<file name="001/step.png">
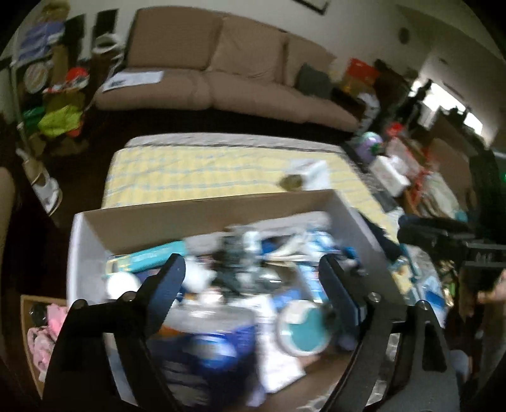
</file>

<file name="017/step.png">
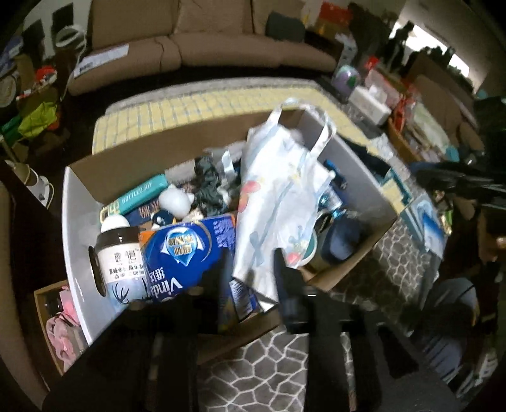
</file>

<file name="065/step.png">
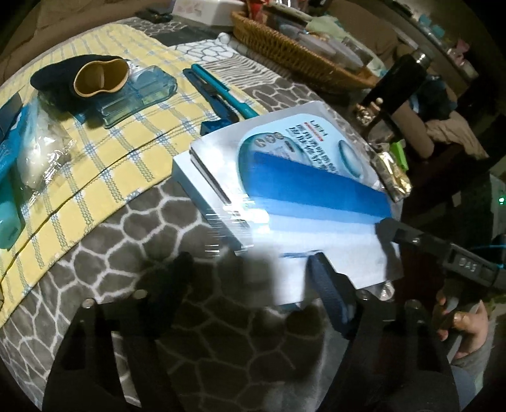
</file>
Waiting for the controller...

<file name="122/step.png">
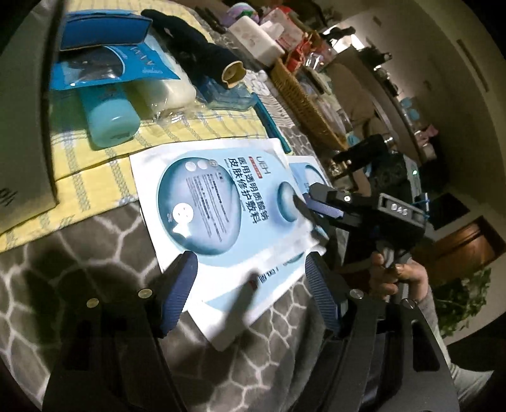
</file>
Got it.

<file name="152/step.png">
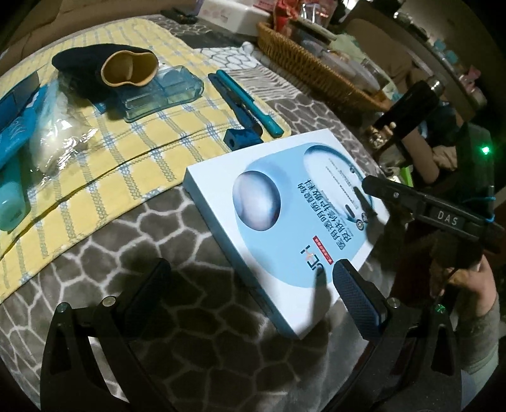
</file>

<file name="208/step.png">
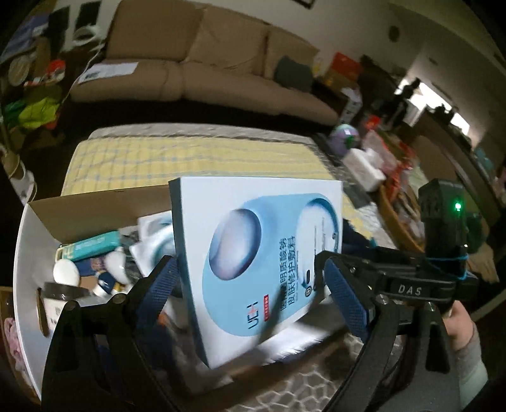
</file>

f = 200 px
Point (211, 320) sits 93 mm from the camera.
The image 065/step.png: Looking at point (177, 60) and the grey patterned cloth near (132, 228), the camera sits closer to the grey patterned cloth near (132, 228).
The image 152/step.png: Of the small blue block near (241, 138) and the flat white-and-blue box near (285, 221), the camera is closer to the flat white-and-blue box.
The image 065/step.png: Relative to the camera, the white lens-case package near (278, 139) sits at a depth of 148 mm.
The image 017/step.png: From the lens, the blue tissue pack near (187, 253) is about 138 mm away.
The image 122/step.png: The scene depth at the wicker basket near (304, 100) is 387 mm.
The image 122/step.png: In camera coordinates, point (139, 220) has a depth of 110 mm.
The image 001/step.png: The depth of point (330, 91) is 1451 mm.
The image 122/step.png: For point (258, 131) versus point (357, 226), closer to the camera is point (357, 226).
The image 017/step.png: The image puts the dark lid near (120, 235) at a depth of 172 mm.
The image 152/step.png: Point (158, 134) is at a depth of 150 mm.
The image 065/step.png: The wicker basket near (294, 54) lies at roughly 231 mm from the camera.
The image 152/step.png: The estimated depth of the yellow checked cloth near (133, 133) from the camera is 141 mm.
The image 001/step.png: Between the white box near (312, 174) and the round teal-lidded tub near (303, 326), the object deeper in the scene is the white box.
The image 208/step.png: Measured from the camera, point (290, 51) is 1243 mm away.
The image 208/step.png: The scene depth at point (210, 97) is 881 mm.
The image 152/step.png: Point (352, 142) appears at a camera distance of 278 mm.
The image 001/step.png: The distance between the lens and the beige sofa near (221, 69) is 1118 mm.
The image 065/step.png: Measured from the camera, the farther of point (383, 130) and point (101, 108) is point (383, 130).
